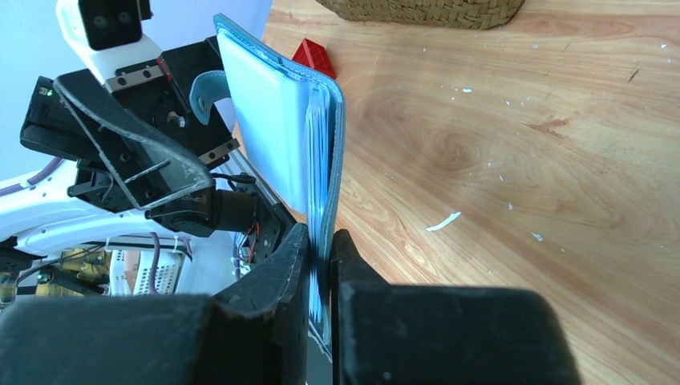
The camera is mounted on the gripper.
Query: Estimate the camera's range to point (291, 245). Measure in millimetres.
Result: The camera is 119 mm from point (291, 245).
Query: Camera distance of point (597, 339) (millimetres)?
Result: Approximately 183 mm.
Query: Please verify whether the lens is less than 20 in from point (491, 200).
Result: Yes
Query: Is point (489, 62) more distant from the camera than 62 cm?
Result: No
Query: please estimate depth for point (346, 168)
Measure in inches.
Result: The camera is 15.2 in from point (346, 168).
